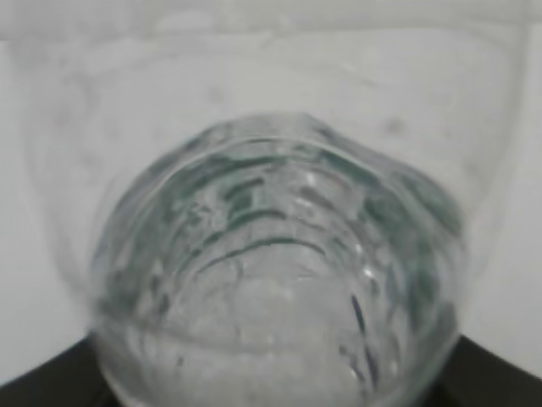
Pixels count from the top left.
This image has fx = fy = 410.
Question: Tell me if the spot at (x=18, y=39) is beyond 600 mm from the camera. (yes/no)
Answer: no

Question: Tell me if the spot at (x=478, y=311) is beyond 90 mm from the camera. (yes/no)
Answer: yes

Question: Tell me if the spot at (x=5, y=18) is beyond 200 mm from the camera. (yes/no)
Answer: yes

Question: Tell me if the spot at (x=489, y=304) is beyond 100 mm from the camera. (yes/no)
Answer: yes

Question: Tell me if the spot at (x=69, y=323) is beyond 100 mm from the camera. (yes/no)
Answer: yes

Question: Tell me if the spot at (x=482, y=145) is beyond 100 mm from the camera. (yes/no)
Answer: yes

